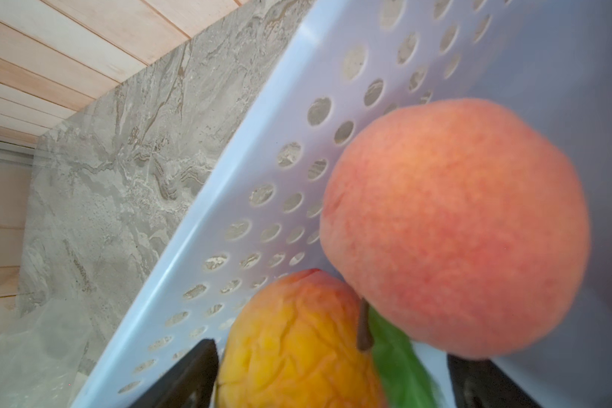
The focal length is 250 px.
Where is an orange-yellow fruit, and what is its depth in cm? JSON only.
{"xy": [297, 383], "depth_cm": 6.6}
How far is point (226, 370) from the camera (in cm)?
7.3
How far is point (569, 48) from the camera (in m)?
0.092
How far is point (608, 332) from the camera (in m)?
0.083
